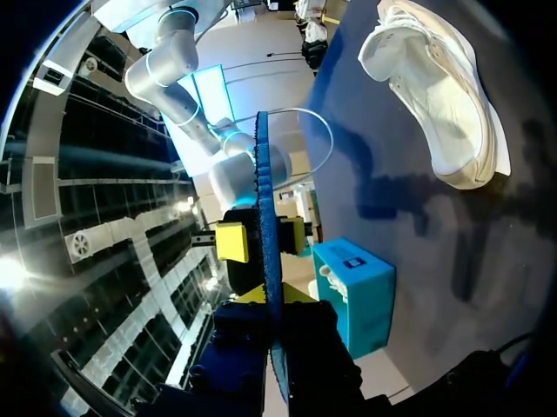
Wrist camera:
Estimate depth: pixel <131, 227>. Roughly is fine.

About 3.60 m.

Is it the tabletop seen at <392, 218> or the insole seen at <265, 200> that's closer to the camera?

The insole is the nearer one.

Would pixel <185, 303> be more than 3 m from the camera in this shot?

yes

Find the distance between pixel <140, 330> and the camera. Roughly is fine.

Pixel <140, 330> sits about 2.73 m away.

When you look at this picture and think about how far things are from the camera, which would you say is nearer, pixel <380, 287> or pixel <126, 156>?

Closer: pixel <380, 287>

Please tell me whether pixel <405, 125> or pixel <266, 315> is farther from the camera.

Pixel <405, 125> is the farther one.

